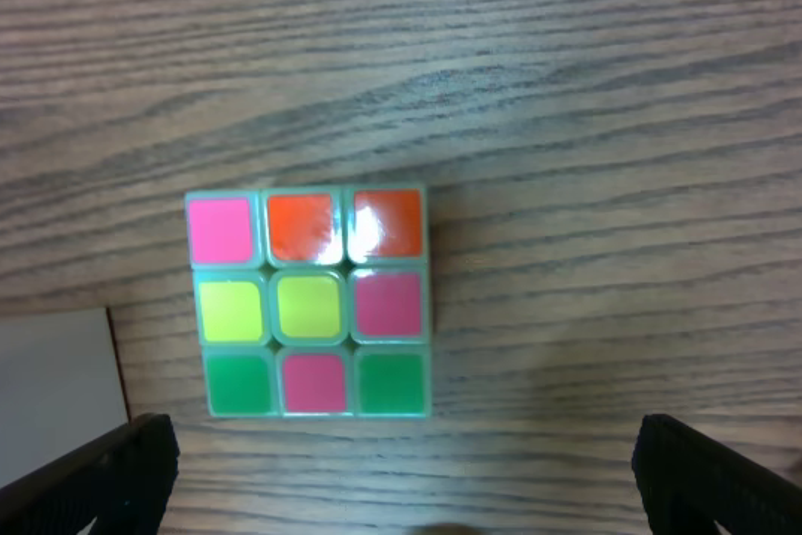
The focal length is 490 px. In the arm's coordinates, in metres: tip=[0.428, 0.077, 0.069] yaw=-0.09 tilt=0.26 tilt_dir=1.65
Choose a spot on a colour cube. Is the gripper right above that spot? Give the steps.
Colour cube: at (309, 253)
Spot straight below the gripper: (400, 398)
Gap right in the picture ≈ -0.021 m
Gap up in the picture ≈ 0.034 m
Picture right, in the arm's axes = (cos(yaw), sin(yaw)) = (cos(-0.09), sin(-0.09)) = (0.996, -0.090)
Picture up, in the arm's axes = (-sin(yaw), cos(yaw)) = (0.090, 0.996)
Move = gap right × picture right + gap up × picture up = -0.021 × (0.996, -0.090) + 0.034 × (0.090, 0.996) = (-0.018, 0.036) m
Target = tip + move = (0.428, 0.077) + (-0.018, 0.036) = (0.410, 0.113) m
Length of the move = √((-0.018)² + 0.036²) = 0.040 m
Lined up (within 0.02 m)? 0.040 ≥ 0.02, so no
